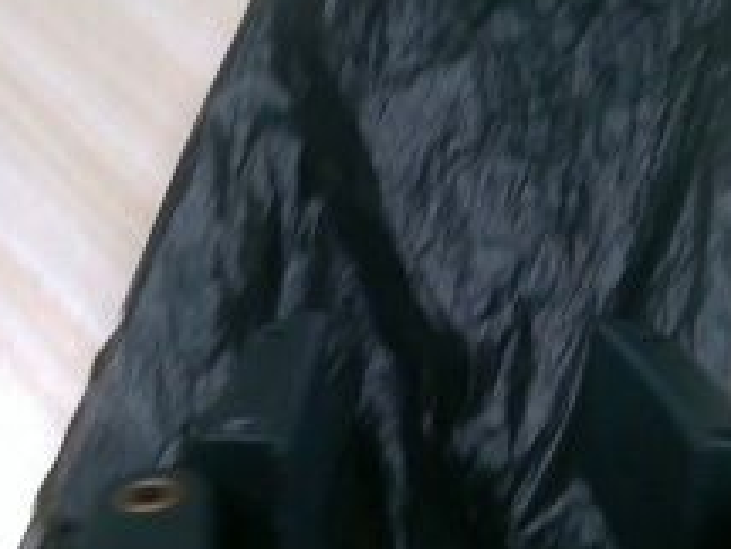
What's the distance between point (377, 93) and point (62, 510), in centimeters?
11 cm
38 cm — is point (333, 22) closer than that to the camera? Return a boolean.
True
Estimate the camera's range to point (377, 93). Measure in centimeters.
17 cm
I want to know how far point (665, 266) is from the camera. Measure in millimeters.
151 mm
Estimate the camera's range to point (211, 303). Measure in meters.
0.14 m
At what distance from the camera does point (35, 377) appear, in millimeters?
143 mm
